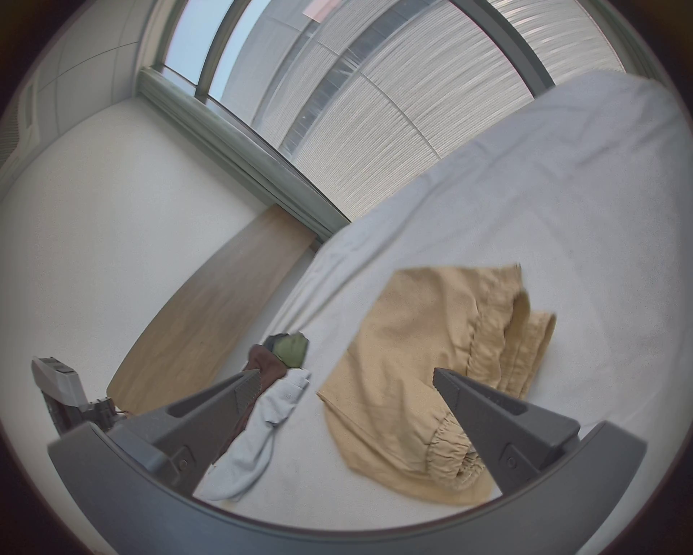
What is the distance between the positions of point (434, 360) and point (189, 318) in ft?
3.260

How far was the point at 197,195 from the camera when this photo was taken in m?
0.967

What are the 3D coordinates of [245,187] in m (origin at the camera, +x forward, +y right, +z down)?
(1.208, -0.740, -0.669)

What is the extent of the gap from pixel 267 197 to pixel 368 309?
122.5cm

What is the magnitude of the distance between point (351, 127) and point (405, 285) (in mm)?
1021

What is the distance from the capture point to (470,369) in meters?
0.121

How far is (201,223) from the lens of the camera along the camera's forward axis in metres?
0.943

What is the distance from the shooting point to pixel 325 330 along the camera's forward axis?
17.51 inches

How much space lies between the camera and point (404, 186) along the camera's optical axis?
790mm

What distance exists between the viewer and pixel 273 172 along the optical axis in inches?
40.88

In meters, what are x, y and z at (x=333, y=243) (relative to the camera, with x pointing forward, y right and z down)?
(1.104, -0.073, -0.204)

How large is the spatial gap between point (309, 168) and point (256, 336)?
1073mm

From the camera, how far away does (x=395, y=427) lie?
13.3 cm

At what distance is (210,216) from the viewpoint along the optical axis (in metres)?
0.992

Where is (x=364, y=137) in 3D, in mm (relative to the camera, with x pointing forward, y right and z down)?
(876, 103, -766)

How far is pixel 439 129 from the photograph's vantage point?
27.70 inches

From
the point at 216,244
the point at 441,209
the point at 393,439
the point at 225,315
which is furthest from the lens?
the point at 216,244

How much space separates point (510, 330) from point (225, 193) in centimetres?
152.0

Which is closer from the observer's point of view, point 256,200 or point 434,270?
point 434,270

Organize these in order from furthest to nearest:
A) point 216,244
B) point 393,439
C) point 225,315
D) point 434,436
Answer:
point 216,244
point 225,315
point 393,439
point 434,436

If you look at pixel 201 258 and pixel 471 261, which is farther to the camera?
pixel 201 258

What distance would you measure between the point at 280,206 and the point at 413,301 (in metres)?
1.288

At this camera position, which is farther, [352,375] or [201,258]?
[201,258]
